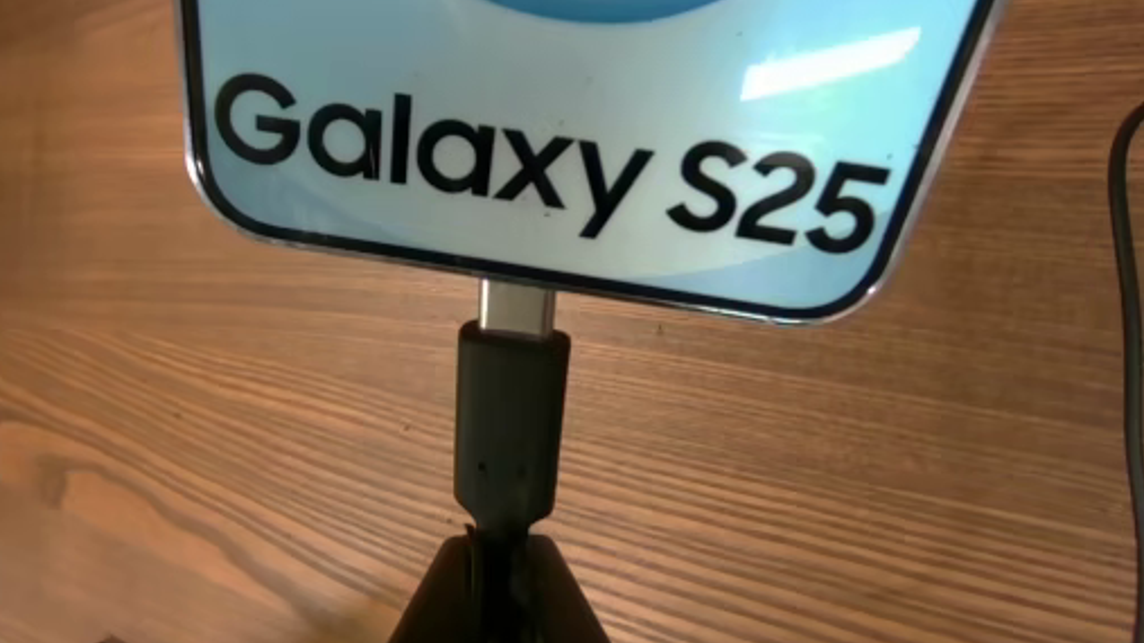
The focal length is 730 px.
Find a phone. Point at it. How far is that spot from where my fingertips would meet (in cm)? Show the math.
Where the fingertips would meet: pixel (499, 568), depth ≈ 9.5 cm
Phone: pixel (601, 95), depth ≈ 6.7 cm
Forward = object depth − fingertip depth = 6.7 − 9.5 = -2.8 cm
Right of the fingertips ≈ 0.9 cm
Down from the fingertips ≈ -5.4 cm
Straight-line distance = √(forward² + right² + down²) = √((-2.8)² + 0.9² + (-5.4)²) = 6.1 cm
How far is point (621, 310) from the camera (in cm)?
33.5
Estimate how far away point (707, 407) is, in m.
0.313
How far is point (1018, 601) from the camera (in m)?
0.255
